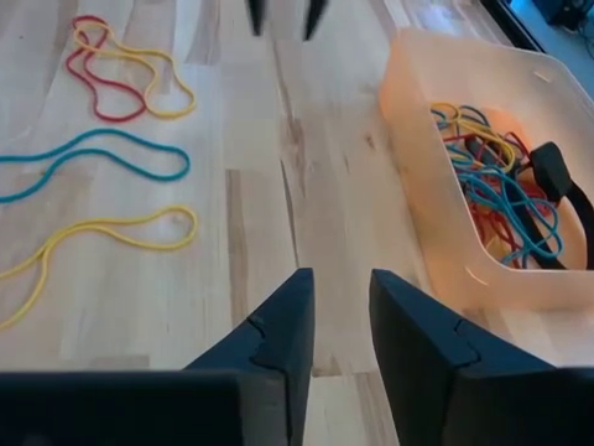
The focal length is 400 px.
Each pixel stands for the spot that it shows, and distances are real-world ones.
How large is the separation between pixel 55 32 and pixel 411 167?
325 millimetres

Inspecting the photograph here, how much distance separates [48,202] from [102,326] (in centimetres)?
9.2

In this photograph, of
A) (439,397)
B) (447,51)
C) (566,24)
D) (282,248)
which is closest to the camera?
(439,397)

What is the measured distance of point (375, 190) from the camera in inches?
12.81

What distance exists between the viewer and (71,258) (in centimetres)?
23.9

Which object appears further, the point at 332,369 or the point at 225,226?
the point at 225,226

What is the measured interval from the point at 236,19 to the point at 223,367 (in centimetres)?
44.3

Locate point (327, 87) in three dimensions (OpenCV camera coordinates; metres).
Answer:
(0.030, -0.132, 0.393)

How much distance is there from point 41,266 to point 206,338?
0.102 m

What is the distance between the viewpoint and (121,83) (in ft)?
1.097

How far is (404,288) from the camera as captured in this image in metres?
0.092

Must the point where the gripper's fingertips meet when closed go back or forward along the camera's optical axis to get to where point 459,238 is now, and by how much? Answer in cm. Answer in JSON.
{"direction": "forward", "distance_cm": 13.6}

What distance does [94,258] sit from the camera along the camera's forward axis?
0.242 meters

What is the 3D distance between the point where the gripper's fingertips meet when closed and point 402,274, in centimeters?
18.5

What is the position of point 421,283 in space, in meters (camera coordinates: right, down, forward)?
(0.088, 0.042, 0.281)

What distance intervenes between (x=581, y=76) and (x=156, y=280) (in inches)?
125.80

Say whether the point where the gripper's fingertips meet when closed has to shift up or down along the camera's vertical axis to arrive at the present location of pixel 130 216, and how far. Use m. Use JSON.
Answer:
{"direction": "up", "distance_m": 0.022}

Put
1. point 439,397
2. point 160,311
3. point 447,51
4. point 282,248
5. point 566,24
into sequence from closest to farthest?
point 439,397, point 160,311, point 282,248, point 447,51, point 566,24

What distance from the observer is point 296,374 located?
62 mm

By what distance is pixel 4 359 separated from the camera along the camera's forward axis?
7.97 inches

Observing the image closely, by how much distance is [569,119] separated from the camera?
0.389 metres

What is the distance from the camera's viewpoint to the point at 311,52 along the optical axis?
42.4 cm

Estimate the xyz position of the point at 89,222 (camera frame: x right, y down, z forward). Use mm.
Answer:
(-129, 0, 256)

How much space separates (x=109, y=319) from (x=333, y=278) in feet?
0.445

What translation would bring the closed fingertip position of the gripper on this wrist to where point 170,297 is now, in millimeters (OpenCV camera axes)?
(-88, 26, 129)

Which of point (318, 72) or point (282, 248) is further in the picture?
point (318, 72)

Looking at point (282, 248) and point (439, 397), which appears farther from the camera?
point (282, 248)
